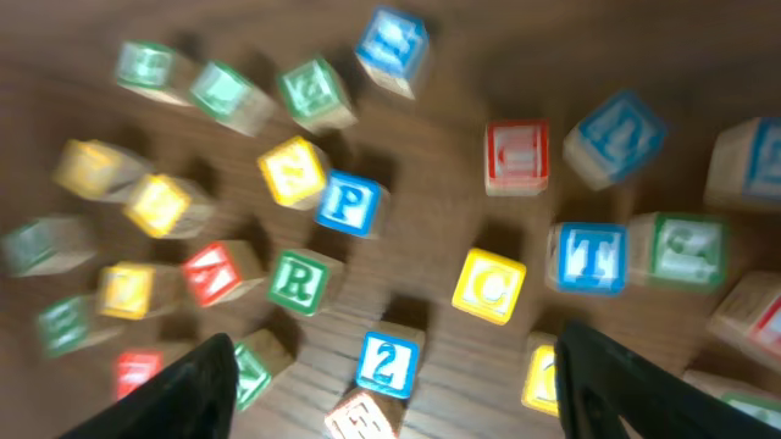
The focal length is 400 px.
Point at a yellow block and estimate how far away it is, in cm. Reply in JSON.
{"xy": [291, 166], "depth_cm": 22.6}
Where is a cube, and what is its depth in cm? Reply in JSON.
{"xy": [614, 140], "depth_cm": 19.2}
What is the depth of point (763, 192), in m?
0.177
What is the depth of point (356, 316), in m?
0.244
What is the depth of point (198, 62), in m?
0.280
